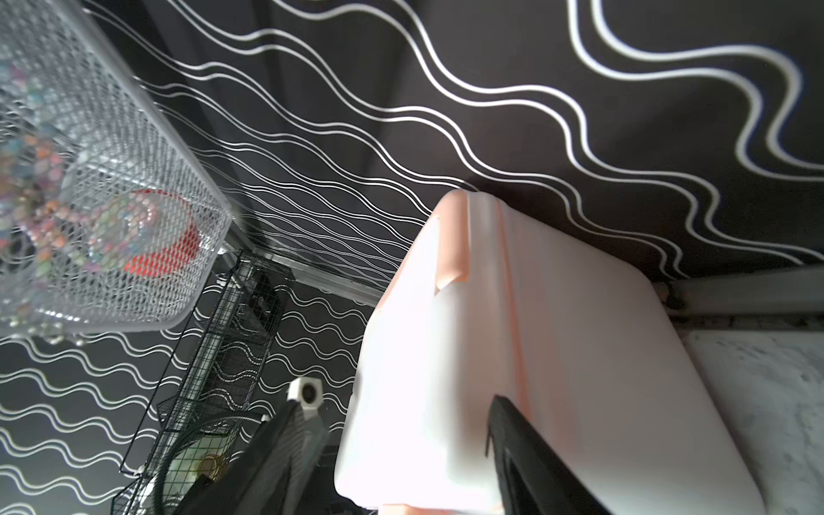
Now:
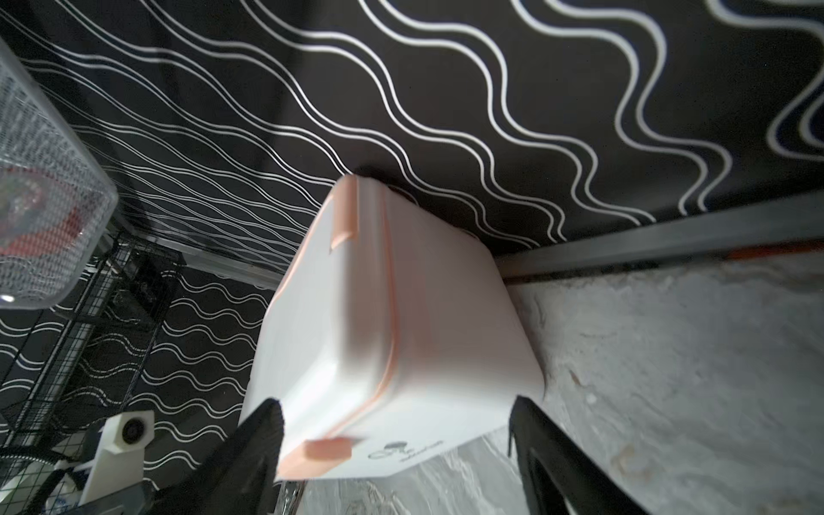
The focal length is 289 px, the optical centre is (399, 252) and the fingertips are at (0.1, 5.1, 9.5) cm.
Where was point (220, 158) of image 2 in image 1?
[325, 166]
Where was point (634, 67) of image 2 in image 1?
out of view
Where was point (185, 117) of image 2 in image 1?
[291, 121]
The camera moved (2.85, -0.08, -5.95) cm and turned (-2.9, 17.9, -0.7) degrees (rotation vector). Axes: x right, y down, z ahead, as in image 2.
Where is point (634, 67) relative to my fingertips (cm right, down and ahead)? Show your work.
In image 1: out of view, so can't triangulate
Depth by eye ≈ 11.7 cm
Right of the camera ≈ 9.6 cm
Down from the camera ≈ -7.0 cm
Offset = (right, down, depth) - fingertips = (9.6, -7.0, 11.7) - (0.1, 5.1, 9.5) = (9.5, -12.1, 2.2) cm
Between the fingers? no
